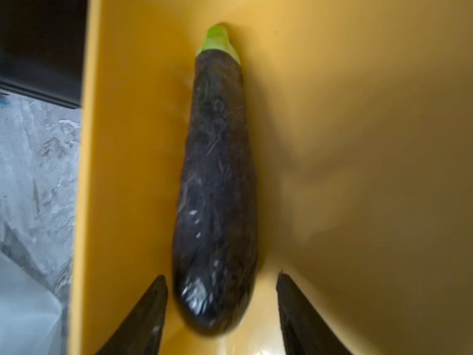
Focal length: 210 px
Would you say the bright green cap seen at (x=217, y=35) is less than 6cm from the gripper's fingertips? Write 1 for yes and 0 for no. 0
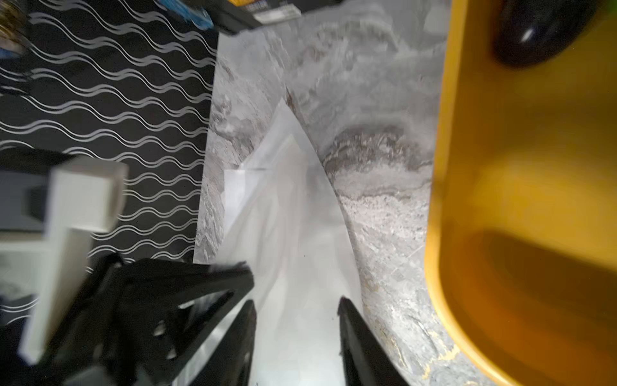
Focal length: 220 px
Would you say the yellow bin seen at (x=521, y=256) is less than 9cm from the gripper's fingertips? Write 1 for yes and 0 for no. 0
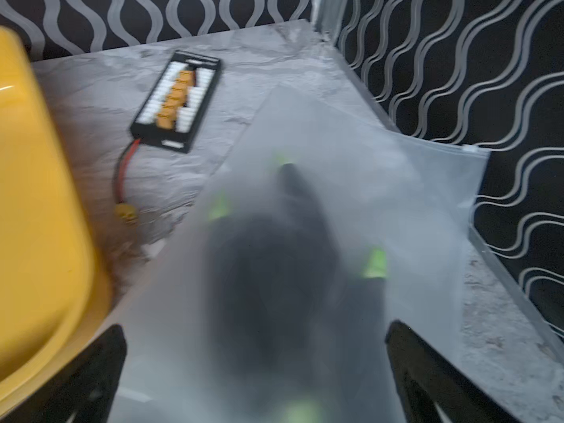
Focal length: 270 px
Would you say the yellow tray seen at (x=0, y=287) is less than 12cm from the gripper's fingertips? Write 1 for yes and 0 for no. 0
